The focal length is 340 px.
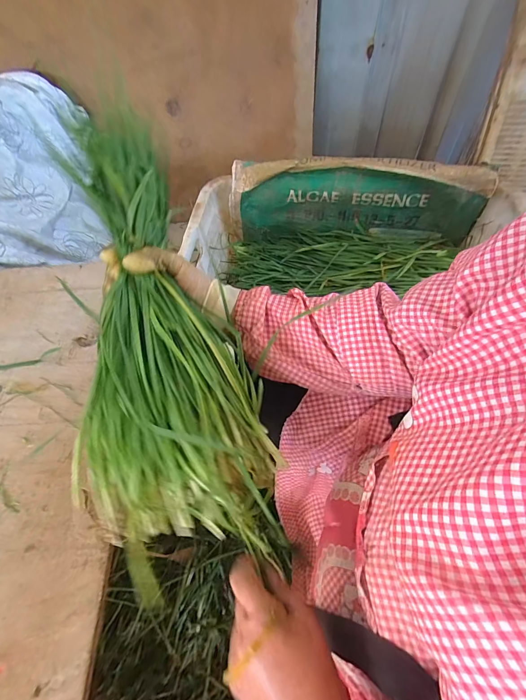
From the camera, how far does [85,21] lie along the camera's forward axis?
2.635ft

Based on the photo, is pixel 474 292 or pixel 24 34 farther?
pixel 24 34

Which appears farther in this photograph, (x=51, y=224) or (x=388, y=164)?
(x=51, y=224)

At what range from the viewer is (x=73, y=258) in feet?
3.013

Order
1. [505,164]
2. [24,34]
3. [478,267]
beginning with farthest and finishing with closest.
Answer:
[24,34] → [505,164] → [478,267]

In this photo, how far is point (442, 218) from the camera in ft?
2.478

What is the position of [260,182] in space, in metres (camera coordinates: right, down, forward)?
(-0.005, -0.368, 0.740)

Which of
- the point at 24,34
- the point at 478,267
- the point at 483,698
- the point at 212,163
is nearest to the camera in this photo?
the point at 483,698

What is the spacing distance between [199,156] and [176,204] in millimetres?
184

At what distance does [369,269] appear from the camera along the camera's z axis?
77.3 cm

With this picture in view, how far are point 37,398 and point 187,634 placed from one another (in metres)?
0.456

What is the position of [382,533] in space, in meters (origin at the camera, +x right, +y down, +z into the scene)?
(0.091, 0.140, 0.256)

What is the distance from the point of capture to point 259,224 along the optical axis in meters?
0.846

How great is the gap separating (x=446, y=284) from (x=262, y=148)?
104.3 centimetres

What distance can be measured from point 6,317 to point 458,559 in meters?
0.686

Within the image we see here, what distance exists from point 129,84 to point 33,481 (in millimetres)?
1014

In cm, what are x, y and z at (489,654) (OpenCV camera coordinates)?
(9.5, 12.8, 14.1)

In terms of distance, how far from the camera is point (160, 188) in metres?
0.366

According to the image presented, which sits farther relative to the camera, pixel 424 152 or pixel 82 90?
pixel 424 152

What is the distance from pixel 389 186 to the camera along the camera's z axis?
0.715 meters

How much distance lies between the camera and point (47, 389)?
49.9 centimetres

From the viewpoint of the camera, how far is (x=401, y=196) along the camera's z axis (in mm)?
730

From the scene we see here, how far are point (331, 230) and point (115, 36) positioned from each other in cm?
71.3
